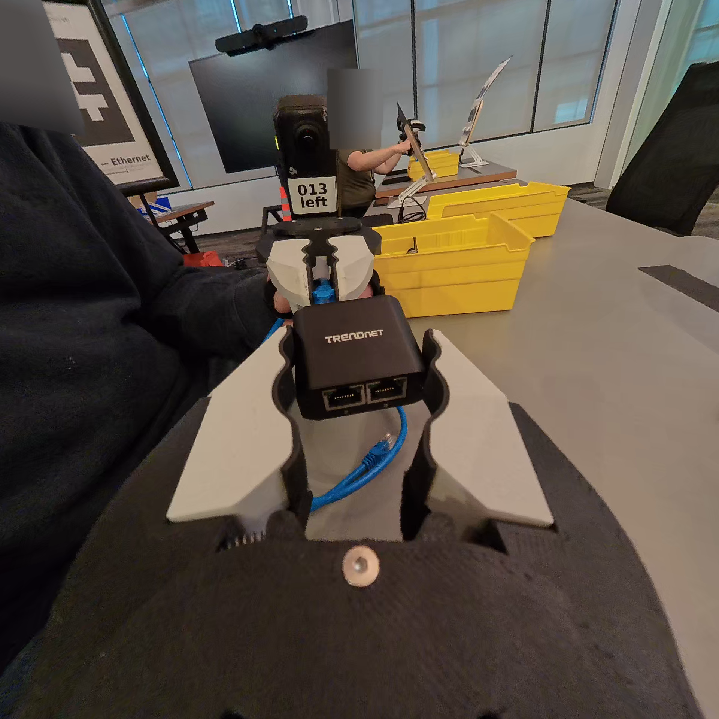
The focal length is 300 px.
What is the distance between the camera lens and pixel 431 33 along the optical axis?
12.202 feet

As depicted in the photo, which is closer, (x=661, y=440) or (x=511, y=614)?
(x=511, y=614)

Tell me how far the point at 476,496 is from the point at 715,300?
0.57 m

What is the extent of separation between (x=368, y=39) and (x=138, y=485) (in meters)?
5.54

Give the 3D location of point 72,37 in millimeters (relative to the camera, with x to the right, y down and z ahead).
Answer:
(-509, -570, 534)

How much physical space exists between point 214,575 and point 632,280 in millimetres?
646

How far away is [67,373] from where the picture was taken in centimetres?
24.4

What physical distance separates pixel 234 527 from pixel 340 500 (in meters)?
0.20

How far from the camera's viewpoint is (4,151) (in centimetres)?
24.8

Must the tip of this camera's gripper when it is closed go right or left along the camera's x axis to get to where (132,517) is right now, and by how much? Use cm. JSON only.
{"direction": "left", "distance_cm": 4.5}

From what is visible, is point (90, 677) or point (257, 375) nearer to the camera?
point (90, 677)

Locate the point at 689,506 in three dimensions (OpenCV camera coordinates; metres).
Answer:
(0.223, 0.099, 0.204)

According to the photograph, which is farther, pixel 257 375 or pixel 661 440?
pixel 661 440

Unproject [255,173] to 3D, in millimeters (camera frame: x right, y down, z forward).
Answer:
(-1652, -2956, 4797)

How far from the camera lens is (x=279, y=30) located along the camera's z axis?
8.897 feet

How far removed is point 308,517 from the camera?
235 millimetres

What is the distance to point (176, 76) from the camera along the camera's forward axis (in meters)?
4.23

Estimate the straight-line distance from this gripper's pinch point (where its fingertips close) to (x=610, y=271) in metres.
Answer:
0.58

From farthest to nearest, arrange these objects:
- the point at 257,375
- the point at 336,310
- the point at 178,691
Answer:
1. the point at 336,310
2. the point at 257,375
3. the point at 178,691

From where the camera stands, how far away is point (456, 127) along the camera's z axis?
420.2 cm

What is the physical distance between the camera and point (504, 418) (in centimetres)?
8.5

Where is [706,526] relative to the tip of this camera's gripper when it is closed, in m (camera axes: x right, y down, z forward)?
(0.222, 0.121, 0.041)

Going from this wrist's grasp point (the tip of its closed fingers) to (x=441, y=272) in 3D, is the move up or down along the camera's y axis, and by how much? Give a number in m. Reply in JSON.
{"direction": "up", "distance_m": 0.106}

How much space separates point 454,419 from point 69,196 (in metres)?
0.41

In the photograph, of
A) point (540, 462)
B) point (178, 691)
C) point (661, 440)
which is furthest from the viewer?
point (661, 440)

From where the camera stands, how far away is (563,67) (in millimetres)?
3743

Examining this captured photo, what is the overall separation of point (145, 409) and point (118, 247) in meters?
0.19
